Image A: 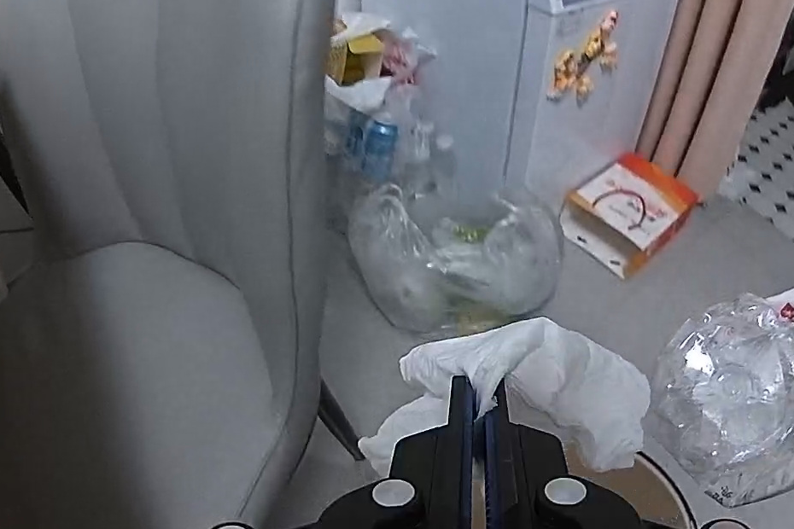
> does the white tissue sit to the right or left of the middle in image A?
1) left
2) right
2) right
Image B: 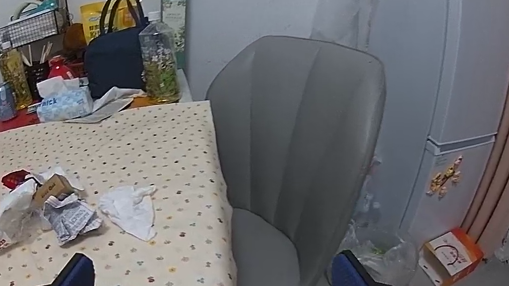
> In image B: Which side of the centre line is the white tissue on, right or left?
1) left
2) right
1) left
